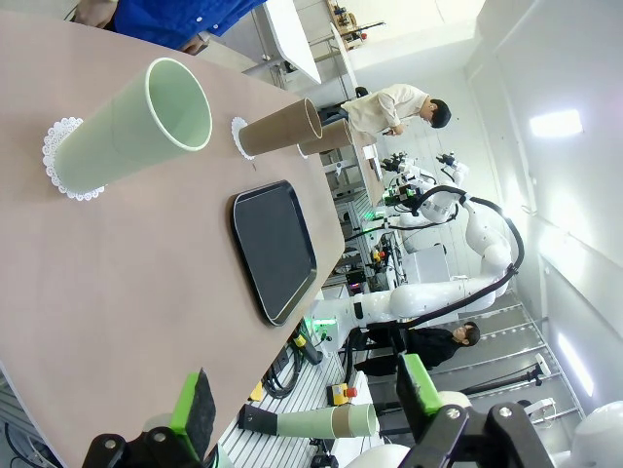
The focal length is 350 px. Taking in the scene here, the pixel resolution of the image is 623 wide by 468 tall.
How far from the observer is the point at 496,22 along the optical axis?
3148 millimetres

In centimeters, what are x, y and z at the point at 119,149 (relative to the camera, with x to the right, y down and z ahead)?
(-15.3, -7.5, 25.6)

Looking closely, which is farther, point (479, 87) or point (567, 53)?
point (479, 87)

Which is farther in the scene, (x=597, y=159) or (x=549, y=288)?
(x=549, y=288)

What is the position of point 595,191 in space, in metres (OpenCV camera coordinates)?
(2.500, -0.430, 2.295)

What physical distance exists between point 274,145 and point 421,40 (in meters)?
4.191

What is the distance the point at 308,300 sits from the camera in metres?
0.862

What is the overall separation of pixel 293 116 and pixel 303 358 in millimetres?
738

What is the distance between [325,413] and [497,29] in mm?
4373

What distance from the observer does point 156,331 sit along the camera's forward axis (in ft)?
1.275

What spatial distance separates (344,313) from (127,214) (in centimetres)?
90.3

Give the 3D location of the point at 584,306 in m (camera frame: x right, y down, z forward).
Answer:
(2.804, 0.654, 2.721)

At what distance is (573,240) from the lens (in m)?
2.793

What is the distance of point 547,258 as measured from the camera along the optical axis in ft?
11.147

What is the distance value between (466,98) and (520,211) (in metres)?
1.751

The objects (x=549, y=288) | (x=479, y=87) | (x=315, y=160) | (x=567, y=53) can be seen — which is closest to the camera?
(x=315, y=160)

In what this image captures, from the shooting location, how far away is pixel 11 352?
21.1 cm

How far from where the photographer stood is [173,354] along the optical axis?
0.407 m

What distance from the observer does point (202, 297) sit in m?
0.493

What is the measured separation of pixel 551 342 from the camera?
336.9cm

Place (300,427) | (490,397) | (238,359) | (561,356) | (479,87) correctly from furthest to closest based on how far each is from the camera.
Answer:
(479,87) → (561,356) → (490,397) → (300,427) → (238,359)

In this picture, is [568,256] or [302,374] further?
[568,256]

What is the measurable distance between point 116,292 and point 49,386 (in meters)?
0.132
